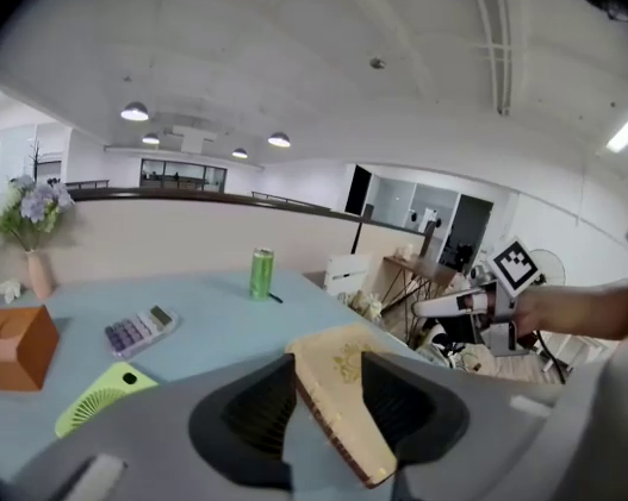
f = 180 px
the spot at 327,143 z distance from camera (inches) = 157.4
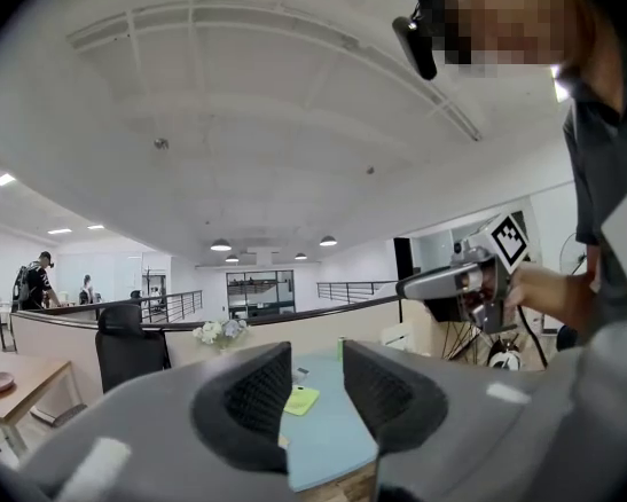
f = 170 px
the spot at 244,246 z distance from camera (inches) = 253.9
